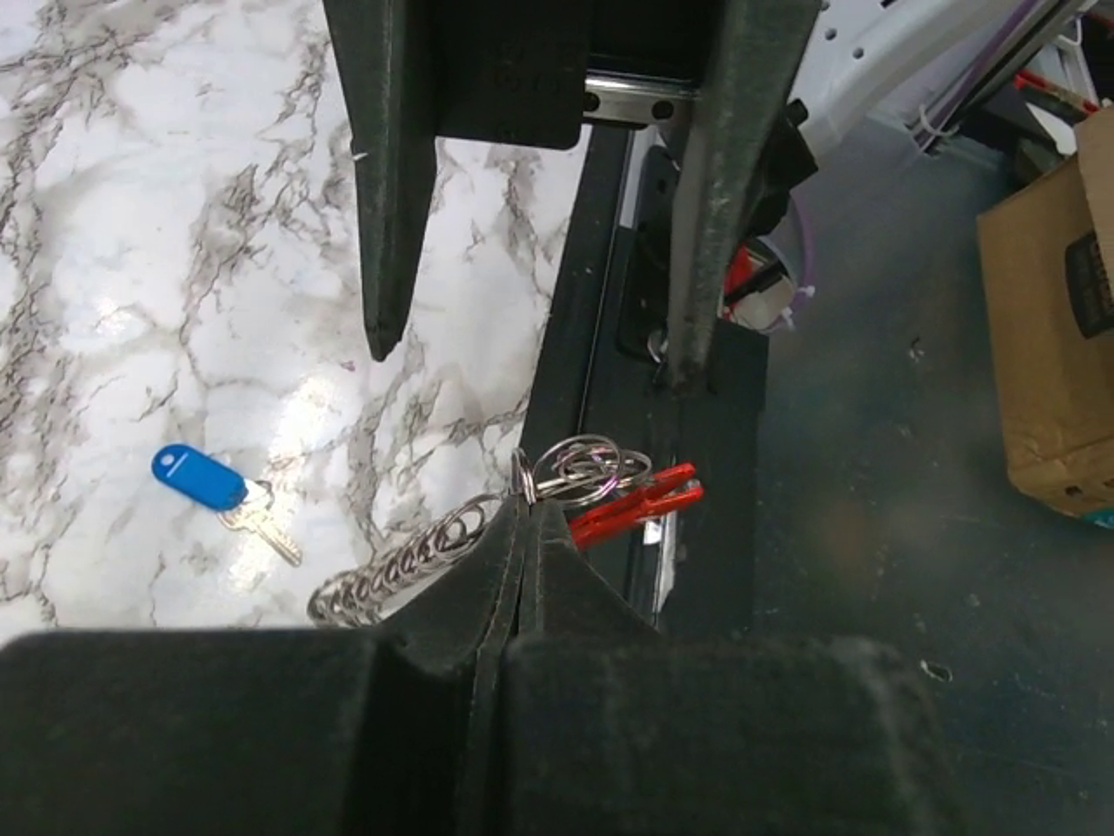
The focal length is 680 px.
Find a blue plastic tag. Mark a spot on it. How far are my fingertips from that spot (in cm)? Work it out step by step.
Where the fingertips would meet: at (532, 512), depth ~ 14.9 cm
Blue plastic tag: at (180, 465), depth ~ 34.3 cm
Forward = object depth - fingertip depth = 34.3 - 14.9 = 19.4 cm
Right of the fingertips ~ -18.7 cm
Down from the fingertips ~ 0.1 cm
Distance = sqrt(forward**2 + right**2 + down**2) = sqrt(19.4**2 + (-18.7)**2 + 0.1**2) = 26.9 cm
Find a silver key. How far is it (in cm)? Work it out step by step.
Location: (249, 514)
Edge pixels: (243, 502), (299, 558)
Apparent size = sqrt((299 - 243)**2 + (558 - 502)**2) = 79 px
Real size ~ 4.1 cm
Depth = focal length * real size / apparent size = 680 * 4.1 / 79 = 35.3 cm
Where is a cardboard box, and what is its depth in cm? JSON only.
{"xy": [1046, 242], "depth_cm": 53.9}
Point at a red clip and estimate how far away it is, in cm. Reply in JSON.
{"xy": [651, 500], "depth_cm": 16.8}
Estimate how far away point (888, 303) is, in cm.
56.2
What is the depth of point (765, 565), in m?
0.427
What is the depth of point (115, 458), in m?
0.338
